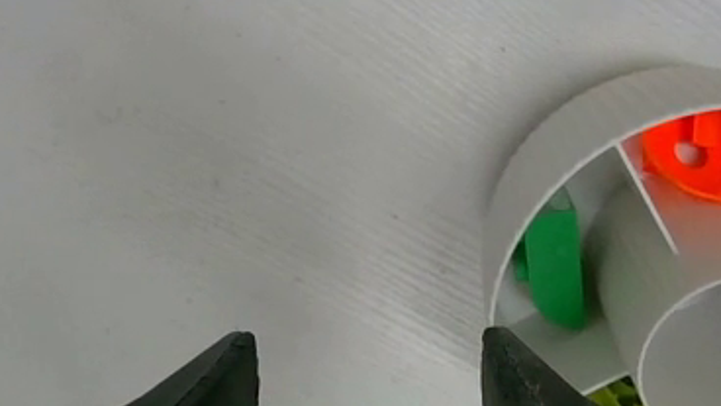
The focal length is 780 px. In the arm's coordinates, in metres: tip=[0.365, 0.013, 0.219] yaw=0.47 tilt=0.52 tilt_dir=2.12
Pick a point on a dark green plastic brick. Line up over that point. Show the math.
Dark green plastic brick: at (553, 261)
Where the gripper would land: (405, 135)
Error right in the picture ≈ 0.056 m
Error up in the picture ≈ -0.035 m
Picture right, in the arm's axes = (cos(yaw), sin(yaw)) = (cos(0.47), sin(0.47)) = (0.892, 0.453)
Picture up, in the arm's axes = (-sin(yaw), cos(yaw)) = (-0.453, 0.892)
Move = error right × picture right + error up × picture up = 0.056 × (0.892, 0.453) + (-0.035) × (-0.453, 0.892) = (0.066, -0.006) m
New position = tip + move = (0.365, 0.013) + (0.066, -0.006) = (0.431, 0.007) m
Distance to move = √(0.066² + (-0.006)²) = 0.066 m
Lined up already (within 0.02 m)? 0.066 ≥ 0.02, so no
